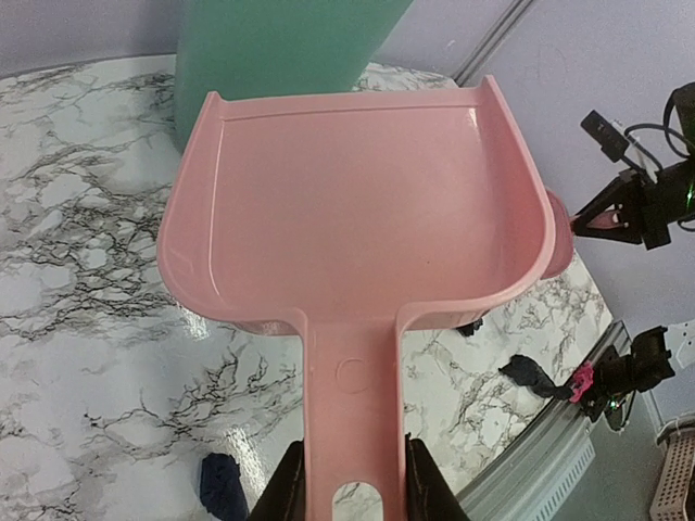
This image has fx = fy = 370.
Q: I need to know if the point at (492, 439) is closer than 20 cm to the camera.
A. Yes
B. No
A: B
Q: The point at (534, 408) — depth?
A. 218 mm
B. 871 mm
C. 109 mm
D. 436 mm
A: D
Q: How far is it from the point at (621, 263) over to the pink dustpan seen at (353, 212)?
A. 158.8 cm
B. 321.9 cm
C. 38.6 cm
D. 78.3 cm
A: D
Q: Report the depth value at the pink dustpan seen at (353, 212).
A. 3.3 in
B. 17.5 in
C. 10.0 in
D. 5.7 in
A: D
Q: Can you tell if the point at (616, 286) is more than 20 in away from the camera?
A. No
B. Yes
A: B
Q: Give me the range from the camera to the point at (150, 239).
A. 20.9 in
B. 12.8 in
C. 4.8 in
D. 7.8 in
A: B
